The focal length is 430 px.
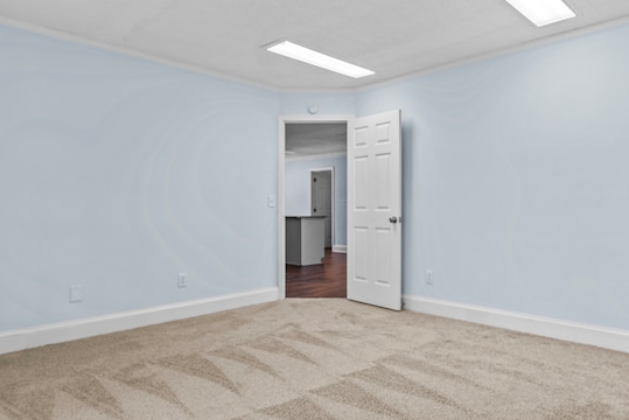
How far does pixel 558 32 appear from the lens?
3.35 metres

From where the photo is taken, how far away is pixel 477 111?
3970mm

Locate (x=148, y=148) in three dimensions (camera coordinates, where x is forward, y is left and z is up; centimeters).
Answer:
(404, 153, 57)

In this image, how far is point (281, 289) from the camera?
16.5 ft

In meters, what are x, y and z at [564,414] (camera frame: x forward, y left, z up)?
(2.14, -1.27, -1.04)

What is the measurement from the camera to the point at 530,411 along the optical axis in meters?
2.18

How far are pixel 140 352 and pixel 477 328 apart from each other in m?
2.77

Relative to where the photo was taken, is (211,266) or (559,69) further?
(211,266)

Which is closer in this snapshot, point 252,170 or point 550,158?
point 550,158

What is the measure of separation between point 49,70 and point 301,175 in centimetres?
835

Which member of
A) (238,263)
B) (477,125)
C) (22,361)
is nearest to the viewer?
(22,361)

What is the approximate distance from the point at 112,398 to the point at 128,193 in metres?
1.99

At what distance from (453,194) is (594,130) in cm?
130

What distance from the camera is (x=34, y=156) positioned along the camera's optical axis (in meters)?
3.38

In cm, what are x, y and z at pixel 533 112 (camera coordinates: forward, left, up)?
(358, -187, 83)

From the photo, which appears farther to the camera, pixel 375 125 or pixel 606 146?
pixel 375 125

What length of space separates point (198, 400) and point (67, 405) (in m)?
0.68

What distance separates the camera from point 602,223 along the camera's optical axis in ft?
10.5

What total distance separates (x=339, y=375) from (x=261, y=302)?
89.6 inches

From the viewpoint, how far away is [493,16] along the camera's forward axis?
10.2 ft

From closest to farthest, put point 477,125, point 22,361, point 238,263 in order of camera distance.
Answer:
point 22,361, point 477,125, point 238,263

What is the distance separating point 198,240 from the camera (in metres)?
4.39

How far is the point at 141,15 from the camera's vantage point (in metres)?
3.18
